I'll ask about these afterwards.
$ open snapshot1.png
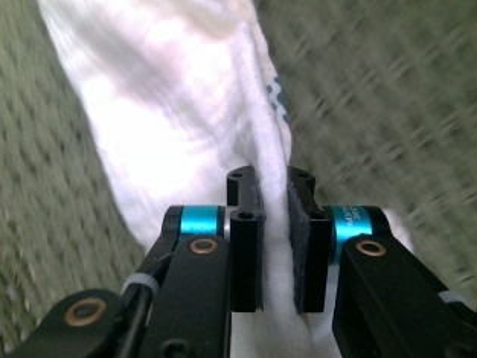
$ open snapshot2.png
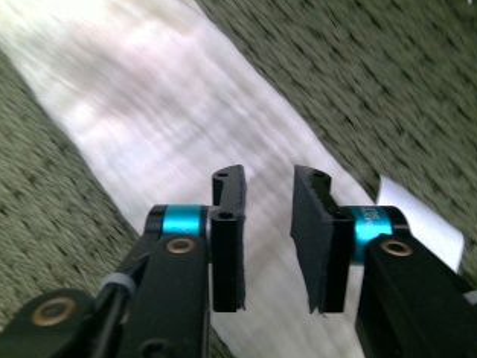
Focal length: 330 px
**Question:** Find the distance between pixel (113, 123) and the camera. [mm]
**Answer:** Approximately 145mm.

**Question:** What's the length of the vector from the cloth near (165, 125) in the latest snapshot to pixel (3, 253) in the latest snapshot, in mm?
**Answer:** Approximately 98mm.

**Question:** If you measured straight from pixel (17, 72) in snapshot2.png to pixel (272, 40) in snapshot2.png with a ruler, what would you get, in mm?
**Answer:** Approximately 115mm.

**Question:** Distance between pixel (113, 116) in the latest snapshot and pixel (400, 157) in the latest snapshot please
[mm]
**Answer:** Approximately 123mm.

